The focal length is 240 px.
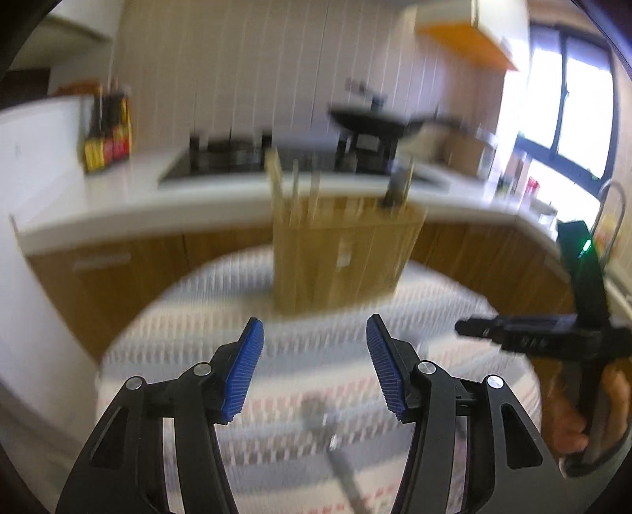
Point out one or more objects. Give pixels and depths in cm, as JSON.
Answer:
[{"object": "wok", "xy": [367, 119], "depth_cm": 55.4}, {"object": "tan utensil holder", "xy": [344, 253], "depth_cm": 26.5}, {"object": "striped cloth", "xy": [300, 356], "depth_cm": 26.5}, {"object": "blurred metal utensil", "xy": [340, 463], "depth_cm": 16.9}, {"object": "white kitchen counter", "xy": [119, 198], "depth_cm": 30.7}]

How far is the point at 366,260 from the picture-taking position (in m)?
0.285

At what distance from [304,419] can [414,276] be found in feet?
0.992

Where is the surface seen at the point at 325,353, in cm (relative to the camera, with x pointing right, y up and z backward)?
(1.1, -10.7, -27.3)

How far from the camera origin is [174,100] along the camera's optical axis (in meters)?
0.607

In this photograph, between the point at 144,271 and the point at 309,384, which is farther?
the point at 144,271

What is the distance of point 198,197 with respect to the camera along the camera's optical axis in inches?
12.67

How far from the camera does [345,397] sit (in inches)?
9.02

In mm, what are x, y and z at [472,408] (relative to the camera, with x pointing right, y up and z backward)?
(56, -52, -61)

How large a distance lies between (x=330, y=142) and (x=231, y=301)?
2.690 ft

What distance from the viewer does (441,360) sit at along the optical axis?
0.890ft

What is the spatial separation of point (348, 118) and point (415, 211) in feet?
1.470

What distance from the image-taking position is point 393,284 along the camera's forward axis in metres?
0.346

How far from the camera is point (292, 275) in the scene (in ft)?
0.873

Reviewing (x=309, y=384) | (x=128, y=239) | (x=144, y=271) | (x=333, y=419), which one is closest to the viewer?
(x=333, y=419)

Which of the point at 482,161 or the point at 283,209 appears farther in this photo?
the point at 482,161

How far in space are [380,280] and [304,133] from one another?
0.766 meters

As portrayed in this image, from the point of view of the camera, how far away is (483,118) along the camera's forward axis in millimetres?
947
